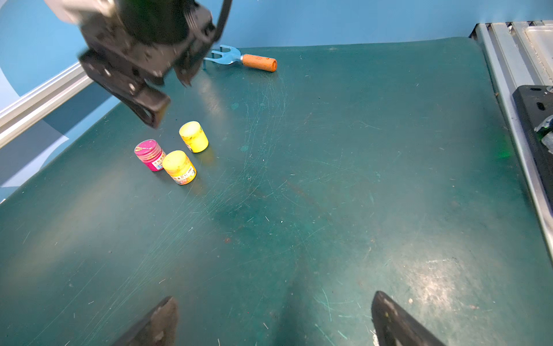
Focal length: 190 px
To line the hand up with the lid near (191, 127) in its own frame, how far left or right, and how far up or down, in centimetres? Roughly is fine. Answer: In the gripper's frame, pointing the fingers straight at the lid near (191, 127) calls for a shift of 12 cm left and 3 cm up.
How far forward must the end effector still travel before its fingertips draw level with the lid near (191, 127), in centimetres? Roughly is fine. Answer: Along where the gripper points, the separation between its tips and the lid near (191, 127) is 23 cm.
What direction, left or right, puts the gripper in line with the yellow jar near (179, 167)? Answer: Relative to the end effector, the yellow jar near (179, 167) falls on the left.
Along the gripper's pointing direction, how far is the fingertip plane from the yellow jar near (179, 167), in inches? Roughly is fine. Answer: Measured along the approach axis, the fingertips are short of the yellow jar near (179, 167) by 7 in.
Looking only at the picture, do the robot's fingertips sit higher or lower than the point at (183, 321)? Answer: In the picture, the robot's fingertips appear higher than the point at (183, 321).
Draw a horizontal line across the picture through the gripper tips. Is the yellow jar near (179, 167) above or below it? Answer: The yellow jar near (179, 167) appears above the gripper tips in the picture.
